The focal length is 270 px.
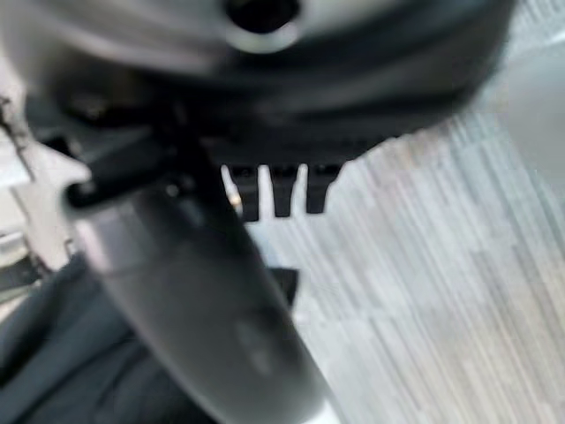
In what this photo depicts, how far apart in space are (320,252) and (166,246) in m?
0.902

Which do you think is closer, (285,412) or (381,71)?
(381,71)

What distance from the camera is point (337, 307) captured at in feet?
3.283

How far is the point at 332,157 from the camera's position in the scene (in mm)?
87

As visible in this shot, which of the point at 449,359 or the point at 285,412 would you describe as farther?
the point at 449,359

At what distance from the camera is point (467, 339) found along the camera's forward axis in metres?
0.710

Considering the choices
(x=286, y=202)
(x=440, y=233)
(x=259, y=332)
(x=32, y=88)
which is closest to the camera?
(x=32, y=88)

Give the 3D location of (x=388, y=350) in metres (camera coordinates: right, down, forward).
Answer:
(0.368, 0.442, 0.912)

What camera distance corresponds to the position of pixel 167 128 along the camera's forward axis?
5.9cm

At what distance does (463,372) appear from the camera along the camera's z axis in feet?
2.481

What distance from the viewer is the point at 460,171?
0.569 m

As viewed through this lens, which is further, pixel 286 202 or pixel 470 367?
pixel 470 367

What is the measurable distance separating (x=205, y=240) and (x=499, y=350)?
88.1 cm

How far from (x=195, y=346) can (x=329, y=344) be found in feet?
3.856

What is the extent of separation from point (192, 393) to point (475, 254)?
0.715m

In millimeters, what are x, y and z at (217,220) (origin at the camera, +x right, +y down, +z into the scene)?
(-17, 0, 73)

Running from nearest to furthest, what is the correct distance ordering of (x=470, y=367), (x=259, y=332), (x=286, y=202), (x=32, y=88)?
(x=32, y=88) → (x=259, y=332) → (x=286, y=202) → (x=470, y=367)

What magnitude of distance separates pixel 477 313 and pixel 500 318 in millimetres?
48

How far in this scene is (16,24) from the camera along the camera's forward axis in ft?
0.128

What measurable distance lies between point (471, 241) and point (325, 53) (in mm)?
711

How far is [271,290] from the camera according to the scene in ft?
0.295

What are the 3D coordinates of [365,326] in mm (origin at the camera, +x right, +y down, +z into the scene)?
(297, 374, 946)

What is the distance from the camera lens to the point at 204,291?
7.4 cm
